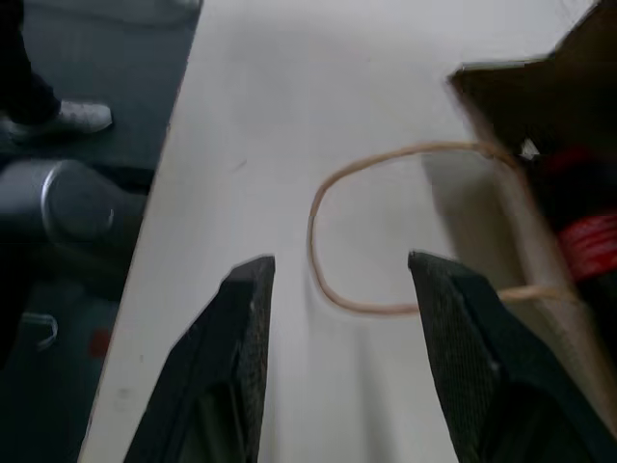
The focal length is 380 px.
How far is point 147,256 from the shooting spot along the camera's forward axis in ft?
0.627

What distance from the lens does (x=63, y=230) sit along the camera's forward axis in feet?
1.160

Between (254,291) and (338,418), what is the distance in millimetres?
112

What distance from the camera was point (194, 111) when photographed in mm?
249

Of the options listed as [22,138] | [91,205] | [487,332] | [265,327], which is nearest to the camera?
[487,332]

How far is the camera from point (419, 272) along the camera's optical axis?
3.82 inches

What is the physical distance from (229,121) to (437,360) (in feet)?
0.689

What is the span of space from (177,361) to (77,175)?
0.371 meters

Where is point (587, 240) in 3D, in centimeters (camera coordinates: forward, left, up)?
(16.8, -12.6, -0.4)

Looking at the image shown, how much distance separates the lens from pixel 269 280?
96 mm

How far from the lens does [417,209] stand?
0.751 feet

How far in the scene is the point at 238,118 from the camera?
0.828 feet

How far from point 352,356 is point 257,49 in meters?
0.241

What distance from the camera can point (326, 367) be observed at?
17.1 centimetres

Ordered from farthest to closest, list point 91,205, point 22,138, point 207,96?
point 22,138, point 91,205, point 207,96

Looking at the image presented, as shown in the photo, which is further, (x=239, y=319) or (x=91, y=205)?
(x=91, y=205)

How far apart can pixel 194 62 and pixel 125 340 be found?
0.203m

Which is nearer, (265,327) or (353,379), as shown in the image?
(265,327)

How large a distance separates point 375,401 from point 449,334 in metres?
0.108

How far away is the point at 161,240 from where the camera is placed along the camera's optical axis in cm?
19.6

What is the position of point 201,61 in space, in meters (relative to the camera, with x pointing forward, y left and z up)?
(0.278, 0.076, 0.125)

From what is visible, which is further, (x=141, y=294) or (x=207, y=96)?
(x=207, y=96)

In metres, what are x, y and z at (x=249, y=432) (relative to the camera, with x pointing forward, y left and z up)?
(0.069, 0.010, -0.037)
